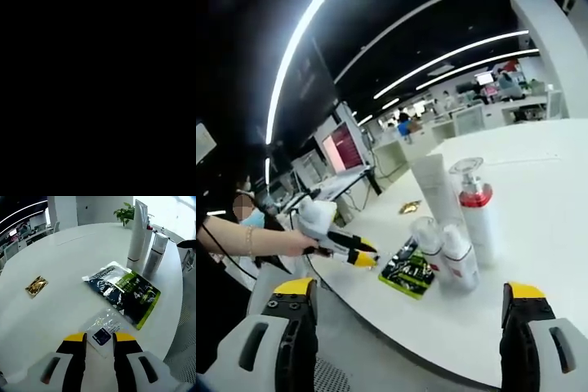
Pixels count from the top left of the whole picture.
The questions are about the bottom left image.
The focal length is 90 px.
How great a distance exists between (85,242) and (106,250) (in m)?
0.140

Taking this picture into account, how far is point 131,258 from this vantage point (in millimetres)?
192

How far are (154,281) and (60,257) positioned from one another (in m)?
0.321

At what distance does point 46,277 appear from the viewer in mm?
212

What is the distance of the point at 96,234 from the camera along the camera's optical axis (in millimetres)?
471

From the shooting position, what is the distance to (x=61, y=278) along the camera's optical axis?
0.207 m

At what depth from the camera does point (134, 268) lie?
21.0 cm

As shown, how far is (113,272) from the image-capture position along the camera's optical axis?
206 mm

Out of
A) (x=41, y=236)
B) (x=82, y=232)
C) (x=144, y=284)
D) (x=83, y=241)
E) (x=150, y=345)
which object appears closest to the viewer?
(x=150, y=345)

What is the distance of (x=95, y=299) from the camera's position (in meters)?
0.165

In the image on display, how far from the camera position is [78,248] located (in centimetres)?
31.7

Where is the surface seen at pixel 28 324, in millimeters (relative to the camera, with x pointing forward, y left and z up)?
(130, 147, -64)

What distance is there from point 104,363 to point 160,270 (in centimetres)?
30.6

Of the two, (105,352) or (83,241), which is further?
(83,241)

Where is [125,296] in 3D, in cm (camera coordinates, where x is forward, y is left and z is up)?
(16.2, -5.4, -0.5)

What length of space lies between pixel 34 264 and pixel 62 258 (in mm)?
132

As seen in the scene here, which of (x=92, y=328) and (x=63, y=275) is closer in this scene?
(x=92, y=328)
